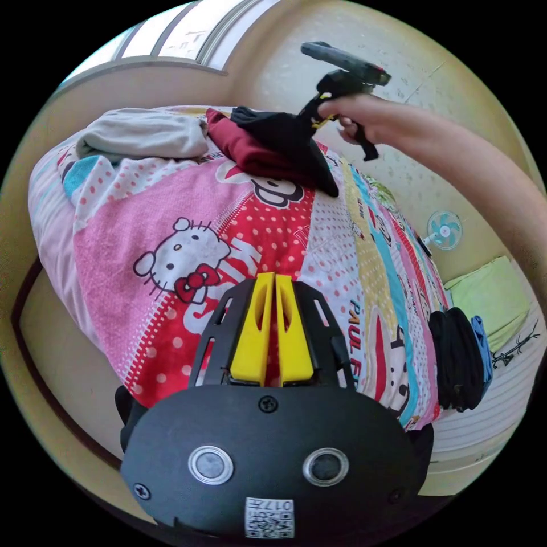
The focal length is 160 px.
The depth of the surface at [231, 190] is 208 millimeters.
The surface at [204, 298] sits 119 millimeters from the camera.
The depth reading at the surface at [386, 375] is 168 millimeters.
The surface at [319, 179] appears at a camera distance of 332 millimeters.
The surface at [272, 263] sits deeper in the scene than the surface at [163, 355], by 84 millimeters.
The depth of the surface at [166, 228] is 128 millimeters.
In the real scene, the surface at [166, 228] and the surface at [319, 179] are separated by 348 millimeters, point to point.
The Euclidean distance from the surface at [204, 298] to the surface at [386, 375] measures 244 millimeters.
